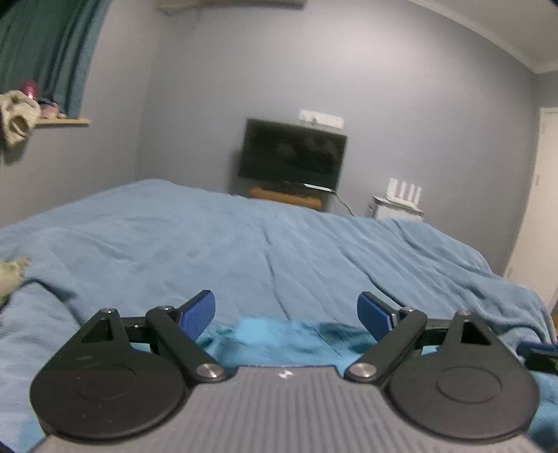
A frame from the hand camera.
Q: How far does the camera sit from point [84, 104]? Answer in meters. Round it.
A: about 1.48 meters
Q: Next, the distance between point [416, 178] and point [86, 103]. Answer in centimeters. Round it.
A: about 291 centimeters
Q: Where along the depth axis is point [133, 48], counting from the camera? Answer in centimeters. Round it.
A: about 175 centimeters
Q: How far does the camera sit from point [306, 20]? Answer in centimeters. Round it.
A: about 183 centimeters
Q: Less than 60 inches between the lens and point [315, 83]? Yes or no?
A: no
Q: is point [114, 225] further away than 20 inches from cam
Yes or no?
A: yes
